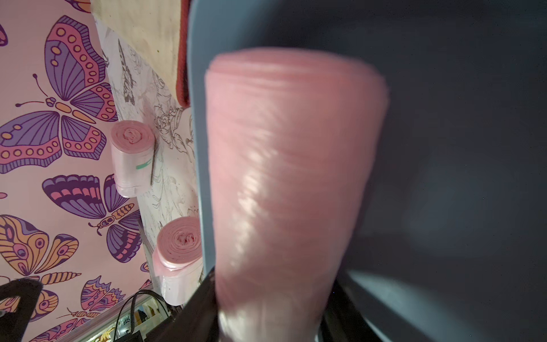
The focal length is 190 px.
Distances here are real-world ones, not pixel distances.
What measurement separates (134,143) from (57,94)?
1.026 feet

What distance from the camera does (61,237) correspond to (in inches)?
18.49

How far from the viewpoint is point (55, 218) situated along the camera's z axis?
1.470 ft

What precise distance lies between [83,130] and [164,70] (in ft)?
1.385

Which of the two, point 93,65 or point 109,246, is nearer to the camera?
point 93,65

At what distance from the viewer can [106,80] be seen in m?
0.422

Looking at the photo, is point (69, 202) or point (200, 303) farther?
point (69, 202)

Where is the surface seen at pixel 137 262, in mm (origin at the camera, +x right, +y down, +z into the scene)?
(-441, 299, 644)

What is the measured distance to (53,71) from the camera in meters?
0.364

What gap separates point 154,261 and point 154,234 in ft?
1.018

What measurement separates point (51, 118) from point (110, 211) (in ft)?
0.815

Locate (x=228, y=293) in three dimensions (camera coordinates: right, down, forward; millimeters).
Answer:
(-14, 40, 65)

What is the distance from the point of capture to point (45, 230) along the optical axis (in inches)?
17.45

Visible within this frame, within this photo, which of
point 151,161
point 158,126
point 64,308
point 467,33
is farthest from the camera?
point 64,308

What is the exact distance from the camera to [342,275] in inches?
3.38

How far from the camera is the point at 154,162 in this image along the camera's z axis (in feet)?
0.928

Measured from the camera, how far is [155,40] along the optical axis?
15.3 centimetres

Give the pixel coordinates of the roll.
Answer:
(290, 163)
